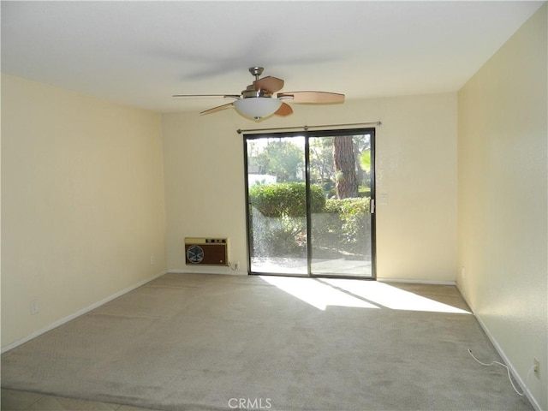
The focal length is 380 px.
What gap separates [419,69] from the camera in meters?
3.41

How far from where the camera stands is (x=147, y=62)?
9.71ft

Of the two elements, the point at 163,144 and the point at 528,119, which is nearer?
the point at 528,119

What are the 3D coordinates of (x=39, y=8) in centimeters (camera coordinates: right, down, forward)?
(-121, -102, 197)

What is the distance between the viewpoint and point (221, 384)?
2.59 m

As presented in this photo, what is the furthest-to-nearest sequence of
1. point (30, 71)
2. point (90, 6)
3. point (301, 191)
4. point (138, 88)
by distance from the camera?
point (301, 191)
point (138, 88)
point (30, 71)
point (90, 6)

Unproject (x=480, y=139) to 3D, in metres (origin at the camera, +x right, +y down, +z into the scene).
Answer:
(1.84, -0.58, 3.40)

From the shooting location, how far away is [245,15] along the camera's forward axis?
2.14m

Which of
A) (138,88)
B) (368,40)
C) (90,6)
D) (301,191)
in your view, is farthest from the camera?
(301,191)

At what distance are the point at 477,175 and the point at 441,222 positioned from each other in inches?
49.1

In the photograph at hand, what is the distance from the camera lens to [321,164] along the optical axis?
498 centimetres

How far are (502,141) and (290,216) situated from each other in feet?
9.32

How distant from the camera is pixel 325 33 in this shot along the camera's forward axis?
2441mm

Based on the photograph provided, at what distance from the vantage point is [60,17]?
2.09 m

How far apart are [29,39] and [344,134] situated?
11.4 feet

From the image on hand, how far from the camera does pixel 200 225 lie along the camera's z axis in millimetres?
5453

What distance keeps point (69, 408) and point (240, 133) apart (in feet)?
12.1

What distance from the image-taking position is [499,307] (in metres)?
2.86

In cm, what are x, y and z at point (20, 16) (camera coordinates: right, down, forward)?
(-137, -102, 207)

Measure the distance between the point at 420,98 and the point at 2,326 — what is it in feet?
15.8

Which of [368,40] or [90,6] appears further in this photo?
[368,40]

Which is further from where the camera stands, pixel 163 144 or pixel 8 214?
pixel 163 144

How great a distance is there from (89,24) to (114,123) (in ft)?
7.95
